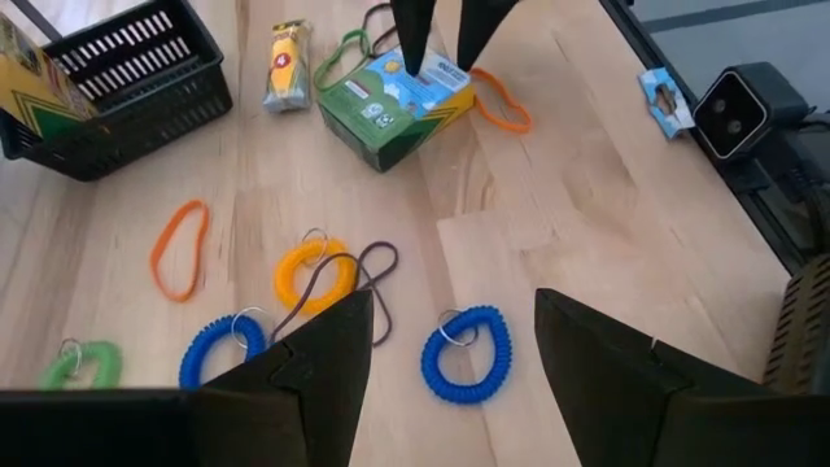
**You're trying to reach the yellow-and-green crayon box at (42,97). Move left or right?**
It's left for the yellow-and-green crayon box at (42,97).

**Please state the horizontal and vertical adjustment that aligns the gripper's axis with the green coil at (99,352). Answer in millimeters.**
You'd move 208 mm left and 99 mm down.

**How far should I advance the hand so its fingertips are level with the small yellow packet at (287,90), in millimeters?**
248 mm ahead.

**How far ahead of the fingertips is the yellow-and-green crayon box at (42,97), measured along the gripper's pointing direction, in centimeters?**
Around 20.2 cm to go.

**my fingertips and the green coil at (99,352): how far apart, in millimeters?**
Around 259 mm to the green coil at (99,352).

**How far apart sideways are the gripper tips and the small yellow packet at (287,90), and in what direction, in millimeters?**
Just about 113 mm left.

